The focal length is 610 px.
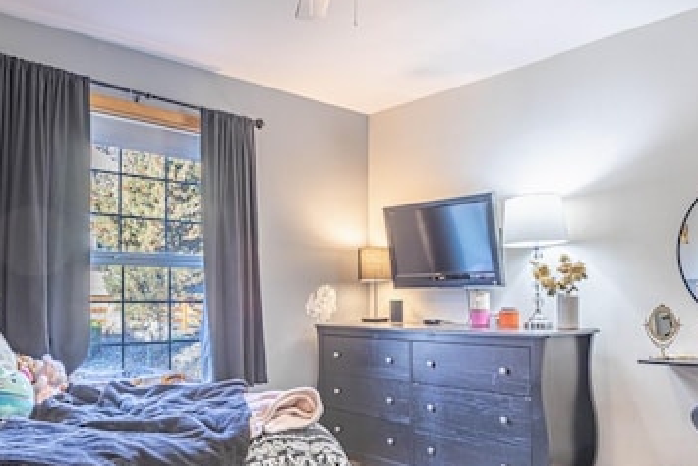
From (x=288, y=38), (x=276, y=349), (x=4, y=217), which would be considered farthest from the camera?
(x=276, y=349)

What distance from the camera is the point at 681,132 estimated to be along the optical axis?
3.02 meters

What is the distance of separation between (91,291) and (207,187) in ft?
2.89

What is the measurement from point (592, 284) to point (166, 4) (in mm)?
2534

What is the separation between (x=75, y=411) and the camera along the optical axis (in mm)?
2281

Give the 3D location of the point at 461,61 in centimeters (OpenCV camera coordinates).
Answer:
(63, -96, 360)

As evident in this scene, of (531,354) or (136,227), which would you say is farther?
(136,227)

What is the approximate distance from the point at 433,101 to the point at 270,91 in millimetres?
1071

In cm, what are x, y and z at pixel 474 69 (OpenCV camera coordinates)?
(74, -94, 372)

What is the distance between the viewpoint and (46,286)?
111 inches

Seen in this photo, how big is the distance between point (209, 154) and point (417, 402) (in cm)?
184

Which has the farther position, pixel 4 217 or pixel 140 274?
pixel 140 274

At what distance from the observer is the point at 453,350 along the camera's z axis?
309 cm

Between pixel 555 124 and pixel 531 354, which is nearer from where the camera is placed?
pixel 531 354

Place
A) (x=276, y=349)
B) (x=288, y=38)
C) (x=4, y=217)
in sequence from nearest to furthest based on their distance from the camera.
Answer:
(x=4, y=217), (x=288, y=38), (x=276, y=349)

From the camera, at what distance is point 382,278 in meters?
4.17

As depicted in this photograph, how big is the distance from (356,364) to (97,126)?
1958 mm

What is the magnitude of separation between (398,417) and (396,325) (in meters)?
0.67

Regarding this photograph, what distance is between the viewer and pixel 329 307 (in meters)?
4.03

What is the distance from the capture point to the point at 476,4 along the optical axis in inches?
115

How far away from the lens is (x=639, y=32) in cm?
320

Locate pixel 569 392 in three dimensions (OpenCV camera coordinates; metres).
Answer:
(1.09, 0.80, 2.97)

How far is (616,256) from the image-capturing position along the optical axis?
318 cm
